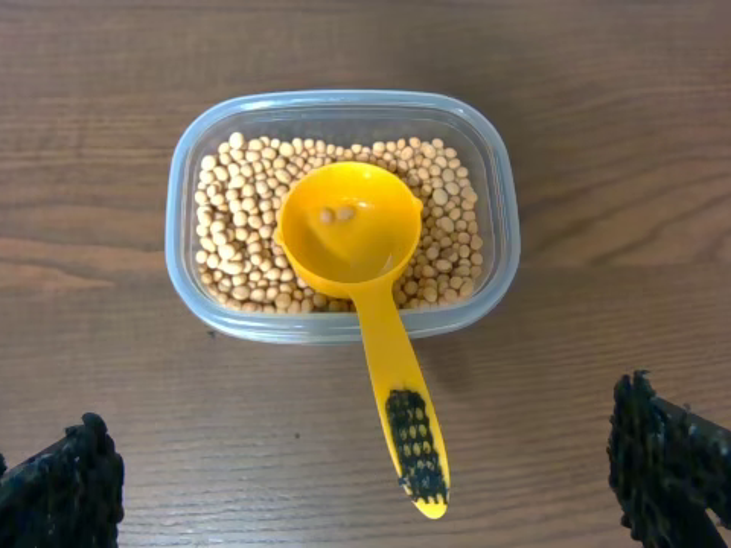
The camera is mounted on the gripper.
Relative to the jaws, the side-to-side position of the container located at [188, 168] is 7.6 cm to the left.
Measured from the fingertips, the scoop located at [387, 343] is 11.1 cm away.
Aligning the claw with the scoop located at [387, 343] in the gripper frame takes 1.7 cm to the right and 4.1 cm down.
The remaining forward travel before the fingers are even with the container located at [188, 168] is 16.1 cm.
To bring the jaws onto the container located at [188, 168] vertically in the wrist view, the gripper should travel 1.8 cm up.
